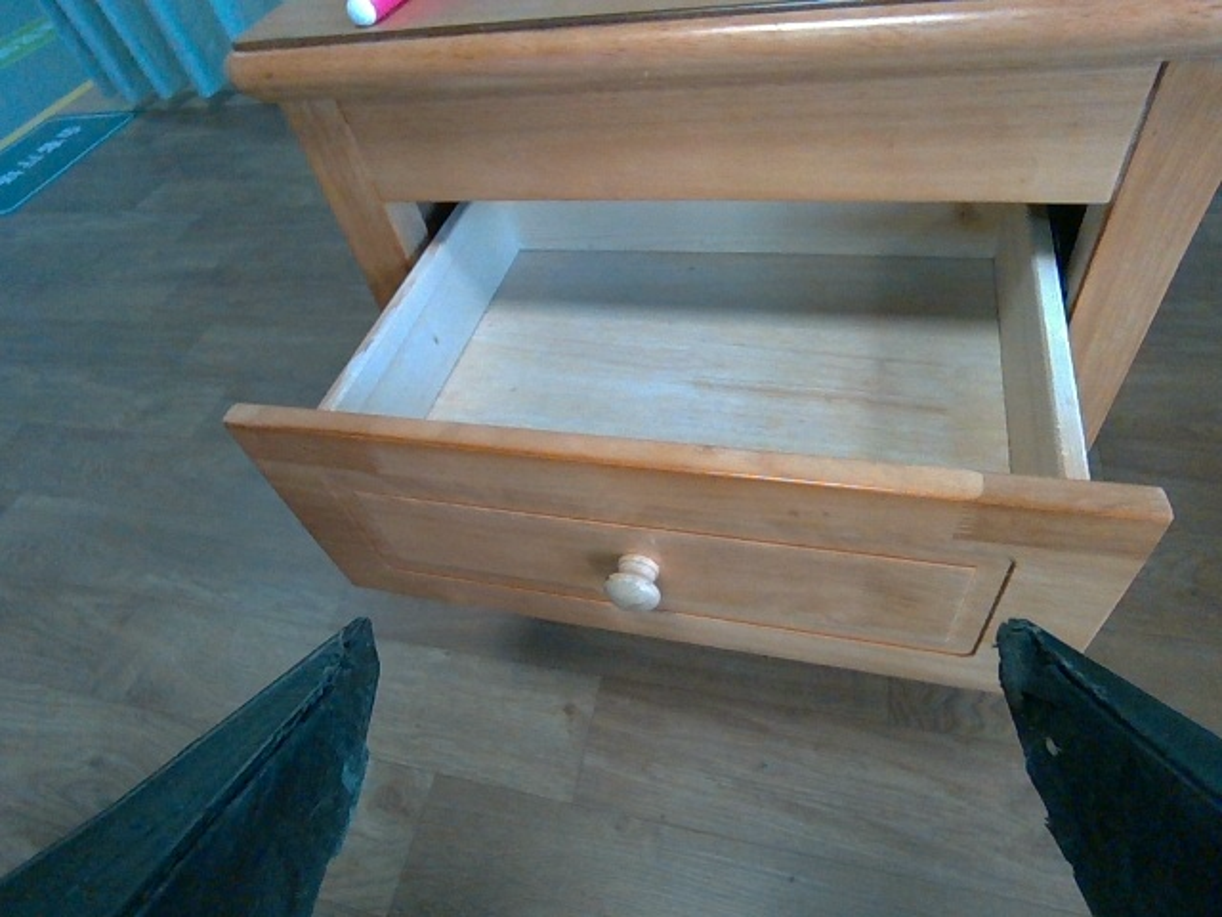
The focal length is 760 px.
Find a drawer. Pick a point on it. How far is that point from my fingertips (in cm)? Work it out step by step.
Where the fingertips would meet: at (671, 639), depth ≈ 10.0 cm
Drawer: at (808, 405), depth ≈ 43.1 cm
Forward = object depth - fingertip depth = 43.1 - 10.0 = 33.1 cm
Right of the fingertips ≈ 10.3 cm
Down from the fingertips ≈ -5.8 cm
Straight-line distance = √(forward² + right² + down²) = √(33.1² + 10.3² + (-5.8)²) = 35.1 cm
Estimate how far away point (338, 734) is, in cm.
9.0
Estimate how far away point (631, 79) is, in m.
0.337
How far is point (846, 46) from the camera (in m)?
0.302
